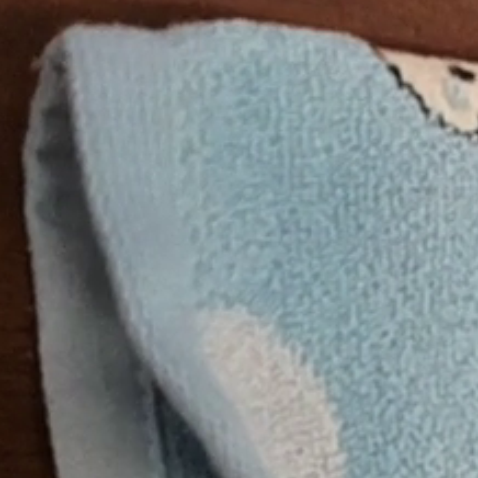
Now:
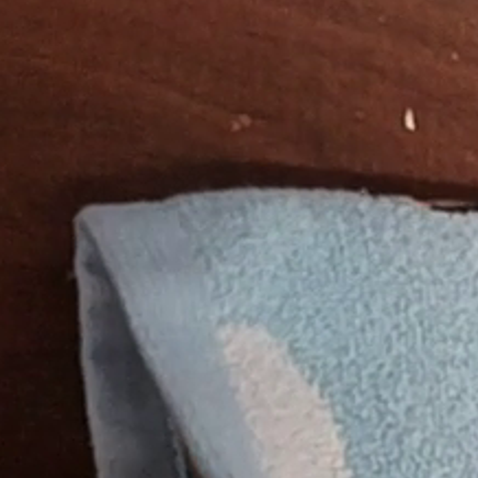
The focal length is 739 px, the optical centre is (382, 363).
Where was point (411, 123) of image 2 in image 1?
out of view
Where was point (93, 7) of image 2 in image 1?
out of view
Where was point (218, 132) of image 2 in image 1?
out of view
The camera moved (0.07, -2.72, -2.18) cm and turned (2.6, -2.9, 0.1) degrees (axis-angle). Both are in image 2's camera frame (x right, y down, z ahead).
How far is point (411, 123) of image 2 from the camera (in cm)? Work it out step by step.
Same point in image 1: out of view, so can't triangulate
Depth ≈ 15.4 cm
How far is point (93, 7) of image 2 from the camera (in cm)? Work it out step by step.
Same point in image 1: out of view, so can't triangulate
Depth ≈ 12.0 cm
